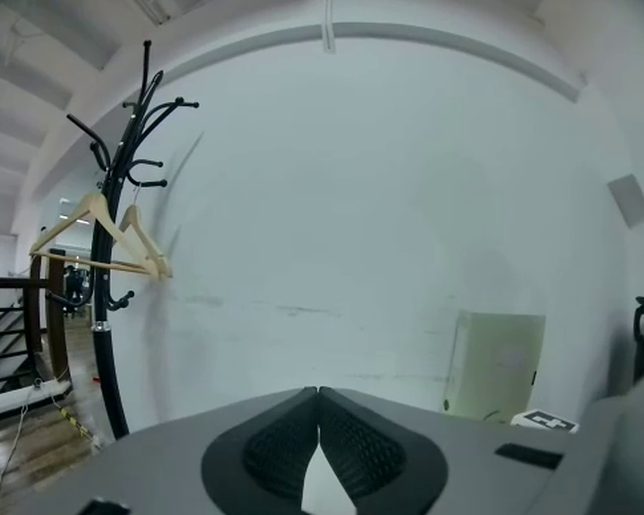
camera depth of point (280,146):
55.5cm
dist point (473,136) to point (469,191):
20.2cm
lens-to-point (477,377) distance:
35.5cm
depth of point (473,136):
48.7cm
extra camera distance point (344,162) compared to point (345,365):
8.6cm
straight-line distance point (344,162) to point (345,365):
51.6cm
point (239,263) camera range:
51.5cm
